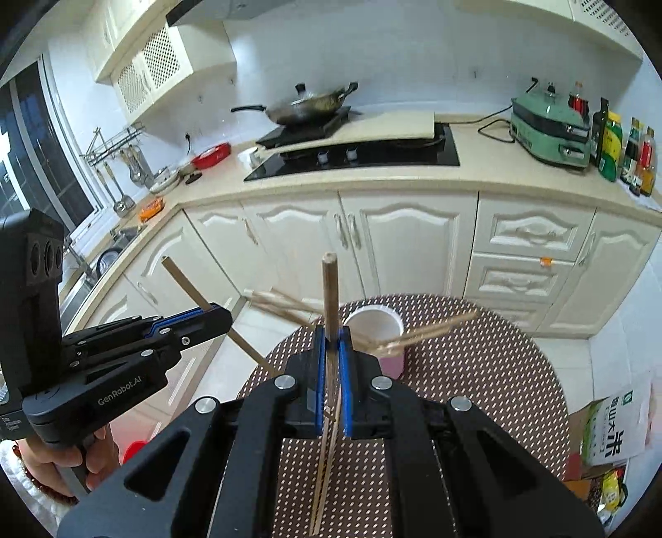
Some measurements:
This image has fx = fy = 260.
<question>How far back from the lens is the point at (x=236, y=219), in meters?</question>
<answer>0.971 m.</answer>
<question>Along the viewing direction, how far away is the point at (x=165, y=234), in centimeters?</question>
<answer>97.6 cm.</answer>
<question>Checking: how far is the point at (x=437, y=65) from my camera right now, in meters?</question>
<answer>0.720 m.</answer>
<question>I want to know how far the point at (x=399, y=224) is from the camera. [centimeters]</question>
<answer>73.2 cm.</answer>
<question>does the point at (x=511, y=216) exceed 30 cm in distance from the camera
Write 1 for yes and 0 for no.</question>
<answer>1</answer>
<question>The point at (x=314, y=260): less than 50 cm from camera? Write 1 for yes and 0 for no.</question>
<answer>0</answer>
